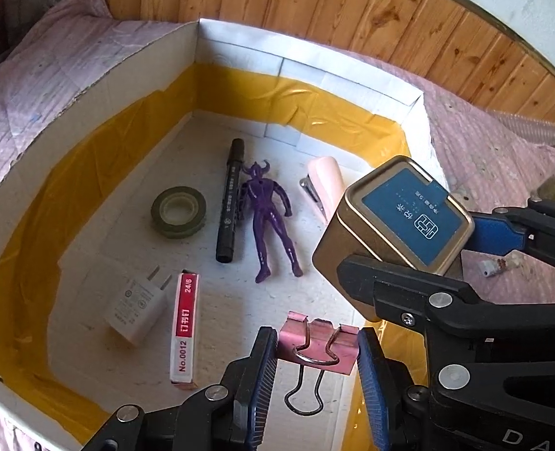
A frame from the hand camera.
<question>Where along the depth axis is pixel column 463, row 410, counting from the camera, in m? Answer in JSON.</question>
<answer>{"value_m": 0.043}</answer>
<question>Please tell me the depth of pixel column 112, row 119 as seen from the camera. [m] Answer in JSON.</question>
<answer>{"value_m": 0.183}</answer>
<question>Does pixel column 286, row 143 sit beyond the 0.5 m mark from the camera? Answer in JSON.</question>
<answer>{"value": false}</answer>
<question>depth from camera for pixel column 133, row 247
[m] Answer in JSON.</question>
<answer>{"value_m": 0.226}</answer>
